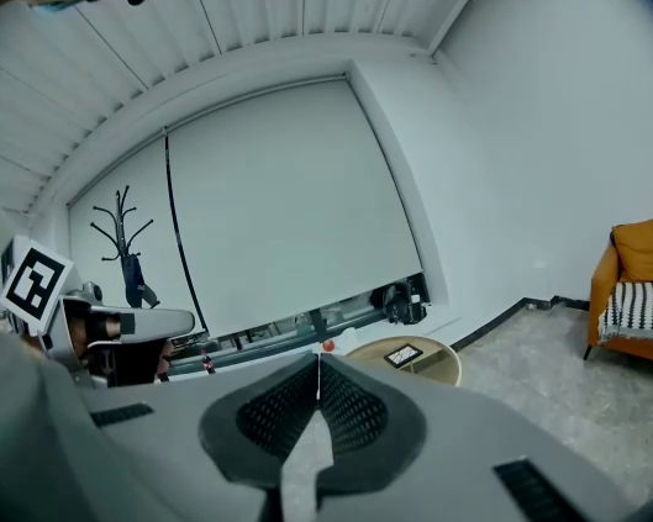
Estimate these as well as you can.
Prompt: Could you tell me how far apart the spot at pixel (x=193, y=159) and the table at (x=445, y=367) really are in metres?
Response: ~2.08 meters

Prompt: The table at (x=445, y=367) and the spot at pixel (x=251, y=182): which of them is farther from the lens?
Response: The spot at pixel (x=251, y=182)

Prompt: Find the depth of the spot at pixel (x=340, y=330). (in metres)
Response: ~1.41 meters

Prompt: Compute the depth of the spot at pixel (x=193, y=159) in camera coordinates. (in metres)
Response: ~1.21 meters

